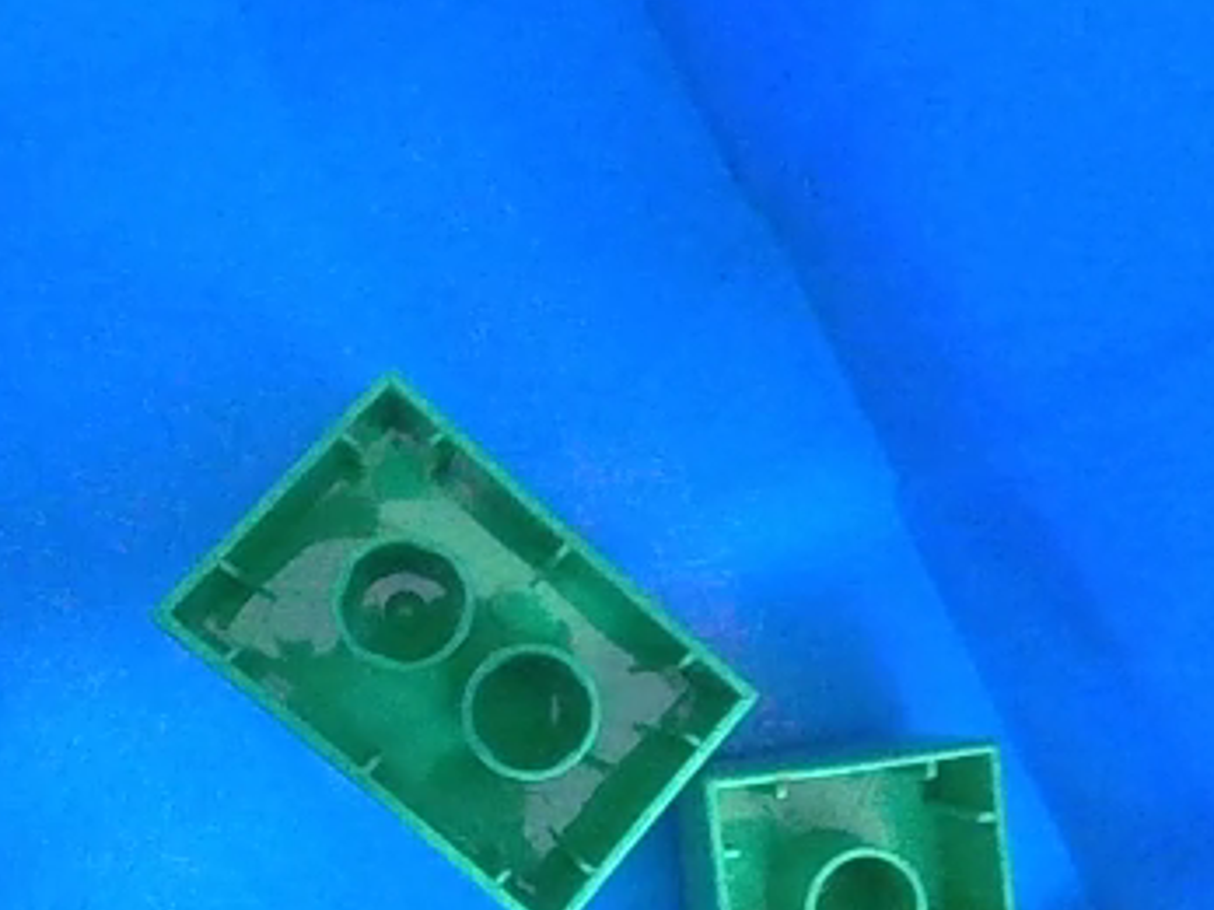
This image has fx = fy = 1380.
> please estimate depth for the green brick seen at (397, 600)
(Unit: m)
around 0.131 m
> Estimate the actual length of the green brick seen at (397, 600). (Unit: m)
around 0.046 m
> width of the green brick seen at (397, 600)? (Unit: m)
around 0.031 m
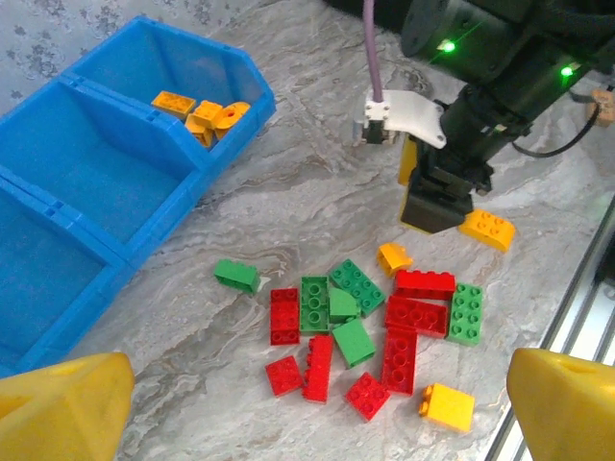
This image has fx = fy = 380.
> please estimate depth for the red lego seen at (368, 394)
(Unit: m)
around 0.353 m
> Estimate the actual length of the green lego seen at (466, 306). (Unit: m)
around 0.066 m
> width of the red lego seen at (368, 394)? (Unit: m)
around 0.032 m
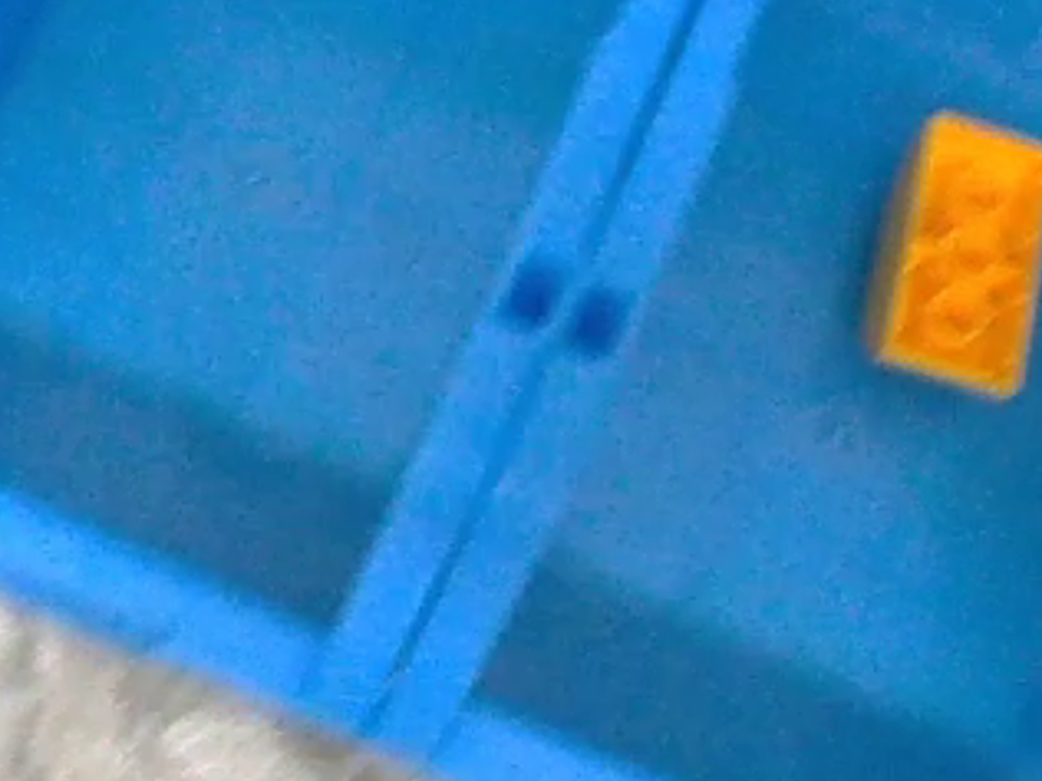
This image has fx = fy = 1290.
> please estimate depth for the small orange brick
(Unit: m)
around 0.300 m
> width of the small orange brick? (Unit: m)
around 0.036 m
